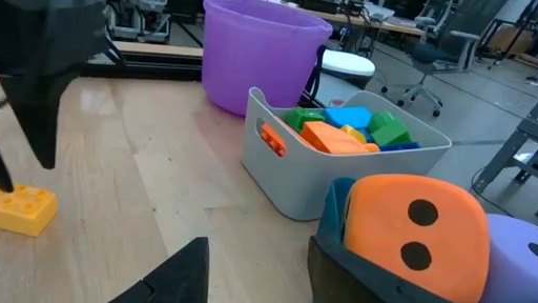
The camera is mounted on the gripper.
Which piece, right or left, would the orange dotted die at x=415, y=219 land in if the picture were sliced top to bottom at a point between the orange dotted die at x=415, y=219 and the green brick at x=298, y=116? right
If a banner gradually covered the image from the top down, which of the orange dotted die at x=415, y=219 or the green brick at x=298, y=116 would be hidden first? the green brick
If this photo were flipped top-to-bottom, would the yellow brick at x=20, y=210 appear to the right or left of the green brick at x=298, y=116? left
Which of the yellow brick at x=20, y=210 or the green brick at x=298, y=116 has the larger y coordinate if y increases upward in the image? the green brick
